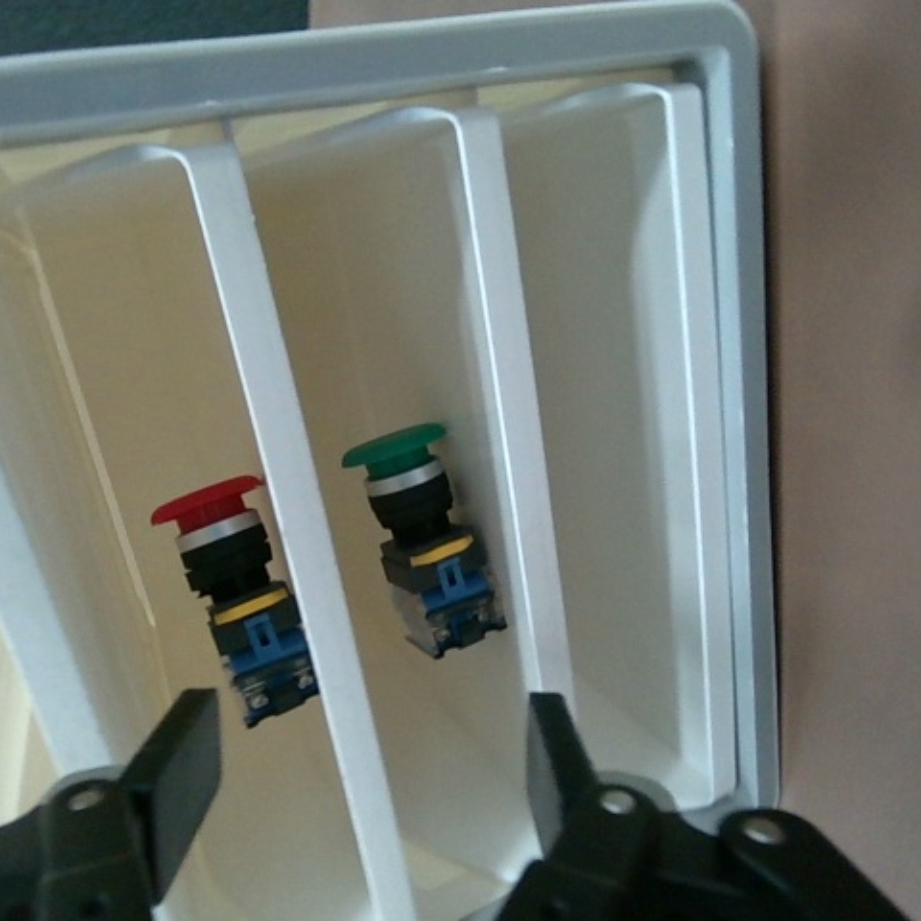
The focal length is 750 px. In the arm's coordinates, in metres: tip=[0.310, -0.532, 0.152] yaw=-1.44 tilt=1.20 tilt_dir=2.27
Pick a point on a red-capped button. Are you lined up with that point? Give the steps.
Red-capped button: pixel (212, 503)
Going straight down, the gripper lands at: (867, 542)
Offset right in the picture ≈ -0.114 m
Offset up in the picture ≈ -0.005 m (measured in the arm's xy plane; from this camera angle, the point appears above the landing spot)
Picture right, in the arm's axes = (cos(yaw), sin(yaw)) = (cos(-1.44), sin(-1.44)) = (0.130, -0.991)
Picture up, in the arm's axes = (-sin(yaw), cos(yaw)) = (0.991, 0.130)
Move = offset right × picture right + offset up × picture up = -0.114 × (0.130, -0.991) + (-0.005) × (0.991, 0.130) = (-0.020, 0.112) m
Target = tip + move = (0.310, -0.532) + (-0.020, 0.112) = (0.290, -0.420) m
Distance to move = √((-0.020)² + 0.112²) = 0.114 m
Lined up (within 0.02 m)? 0.114 ≥ 0.02, so no
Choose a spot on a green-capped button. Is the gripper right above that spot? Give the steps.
Green-capped button: pixel (396, 451)
Going straight down, the gripper lands at: (867, 542)
Offset right in the picture ≈ -0.102 m
Offset up in the picture ≈ 0.003 m
Picture right, in the arm's axes = (cos(yaw), sin(yaw)) = (cos(-1.44), sin(-1.44)) = (0.130, -0.991)
Picture up, in the arm's axes = (-sin(yaw), cos(yaw)) = (0.991, 0.130)
Move = offset right × picture right + offset up × picture up = -0.102 × (0.130, -0.991) + 0.003 × (0.991, 0.130) = (-0.010, 0.101) m
Target = tip + move = (0.310, -0.532) + (-0.010, 0.101) = (0.300, -0.431) m
Distance to move = √((-0.010)² + 0.101²) = 0.101 m
Lined up (within 0.02 m)? 0.101 ≥ 0.02, so no
